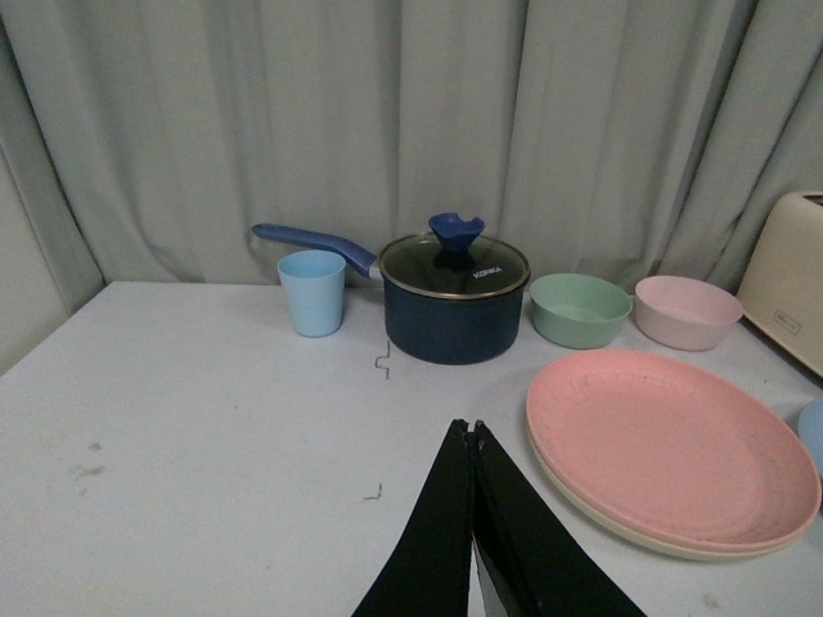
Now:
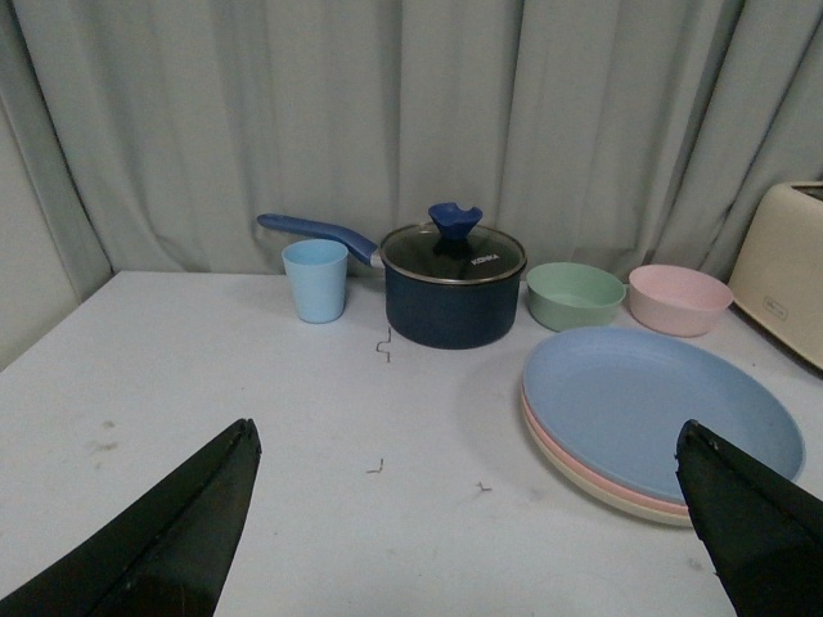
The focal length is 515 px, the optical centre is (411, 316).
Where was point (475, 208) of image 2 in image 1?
[477, 219]
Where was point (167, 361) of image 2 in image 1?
[158, 378]
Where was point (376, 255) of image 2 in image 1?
[374, 266]
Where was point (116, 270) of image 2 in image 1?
[108, 281]
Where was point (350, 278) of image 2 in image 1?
[348, 289]
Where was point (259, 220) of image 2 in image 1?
[254, 230]
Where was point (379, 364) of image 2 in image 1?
[378, 381]
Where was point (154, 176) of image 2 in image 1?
[146, 185]
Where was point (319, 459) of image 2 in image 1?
[315, 484]
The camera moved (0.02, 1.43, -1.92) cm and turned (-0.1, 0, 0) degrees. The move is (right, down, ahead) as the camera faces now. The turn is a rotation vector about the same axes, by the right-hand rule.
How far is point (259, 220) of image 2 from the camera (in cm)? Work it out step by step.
Match in image 1: (254, 230)
Lens distortion: small
Without the rotation = (254, 230) rotated by (0.1, 0, 0) degrees = (254, 229)
Parallax in y = 229 − 220 = 9 px, too small to triangulate
Depth by eye ≈ 65.9 cm
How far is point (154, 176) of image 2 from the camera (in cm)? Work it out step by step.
Match in image 1: (146, 185)
Lens distortion: small
Without the rotation = (146, 185) rotated by (0.1, 0, 0) degrees = (146, 184)
Parallax in x = 146 − 154 = -8 px, too small to triangulate
Depth by eye ≈ 63.6 cm
